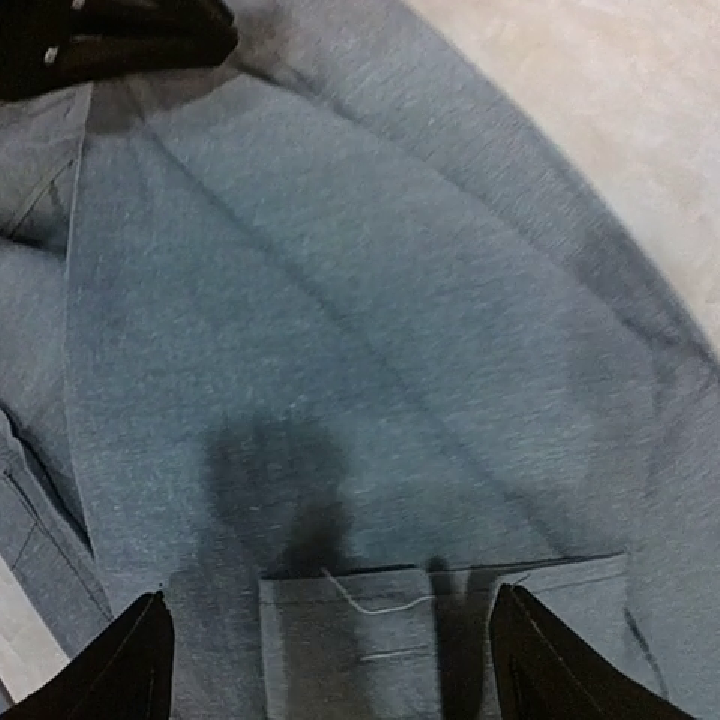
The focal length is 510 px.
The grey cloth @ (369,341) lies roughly 80 mm from the fingertips.
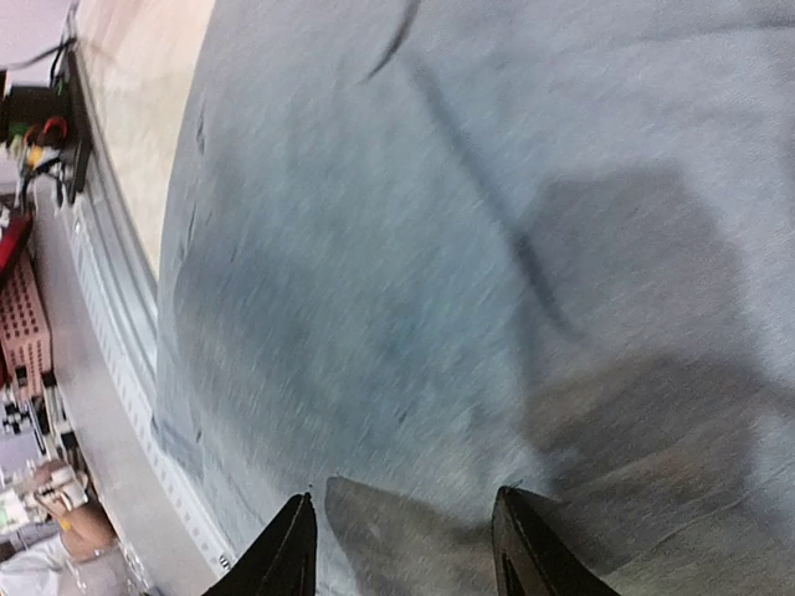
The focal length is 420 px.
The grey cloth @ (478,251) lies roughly 64 mm from the fingertips.
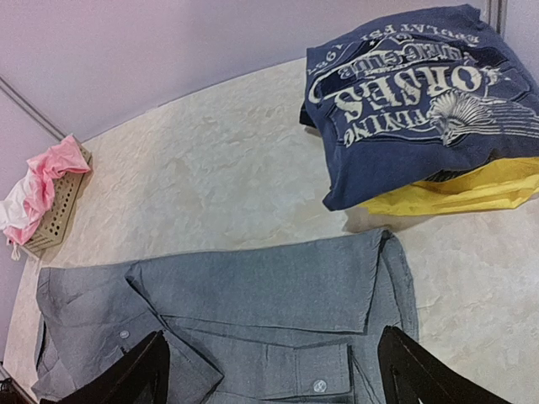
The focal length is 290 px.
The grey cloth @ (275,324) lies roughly 191 mm from the fingertips.
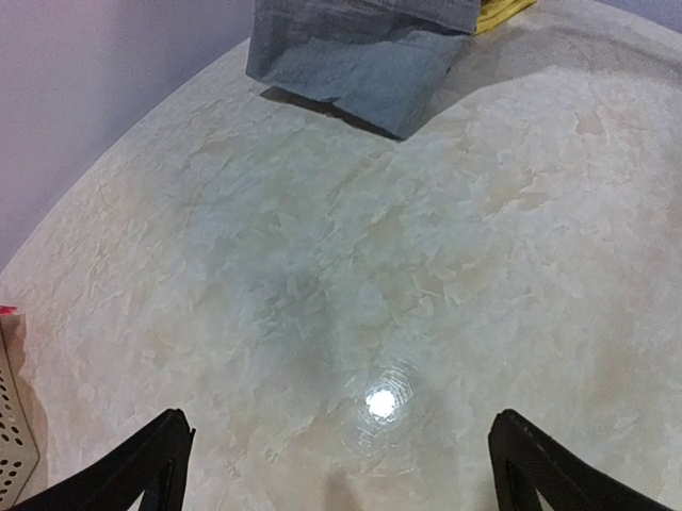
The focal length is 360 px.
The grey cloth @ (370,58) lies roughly 302 mm from the fingertips.
